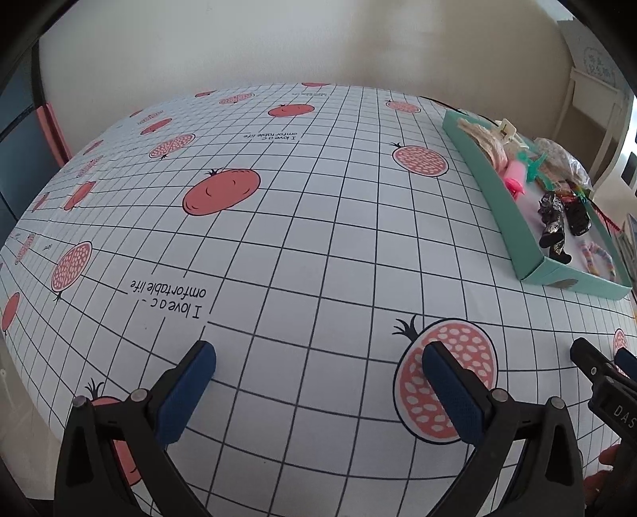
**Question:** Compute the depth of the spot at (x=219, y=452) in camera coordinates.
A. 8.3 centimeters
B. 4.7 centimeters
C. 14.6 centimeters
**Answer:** A

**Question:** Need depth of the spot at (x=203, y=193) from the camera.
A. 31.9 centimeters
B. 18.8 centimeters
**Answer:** B

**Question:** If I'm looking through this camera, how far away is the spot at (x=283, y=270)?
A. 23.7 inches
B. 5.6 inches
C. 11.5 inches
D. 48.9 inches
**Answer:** B

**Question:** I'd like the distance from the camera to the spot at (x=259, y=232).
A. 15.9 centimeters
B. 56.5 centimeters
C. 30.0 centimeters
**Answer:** A

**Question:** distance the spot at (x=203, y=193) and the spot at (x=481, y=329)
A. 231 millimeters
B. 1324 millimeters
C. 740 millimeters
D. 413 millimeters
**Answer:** A

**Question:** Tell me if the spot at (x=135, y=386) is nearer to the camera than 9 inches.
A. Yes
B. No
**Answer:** A

